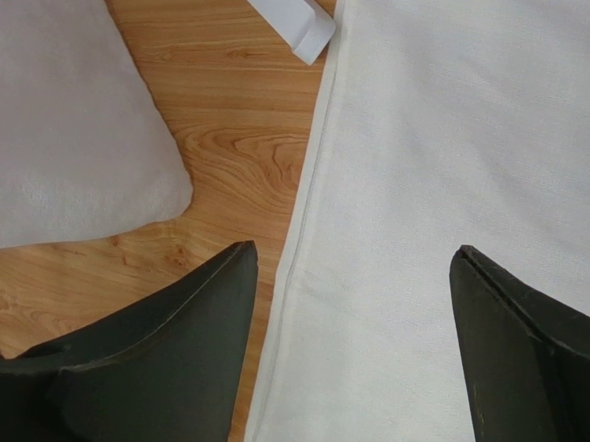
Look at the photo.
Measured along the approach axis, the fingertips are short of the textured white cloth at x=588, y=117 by 11.9cm.
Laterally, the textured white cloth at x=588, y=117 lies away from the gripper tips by 12.4cm to the right.
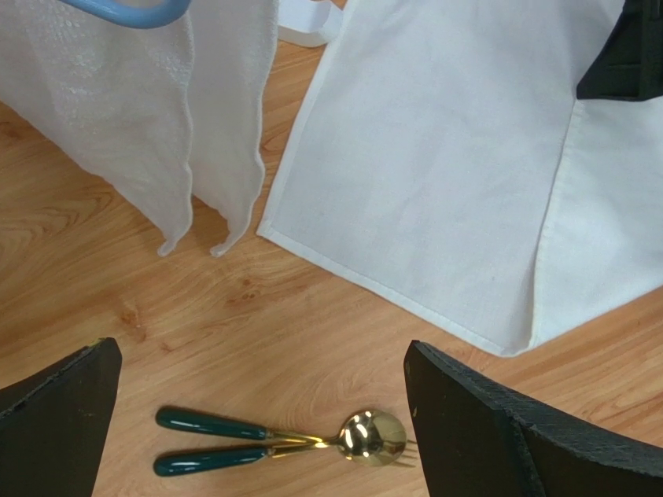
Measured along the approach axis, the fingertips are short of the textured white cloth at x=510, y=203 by 24.1cm.
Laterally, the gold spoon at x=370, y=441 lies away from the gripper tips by 8.0cm to the right.
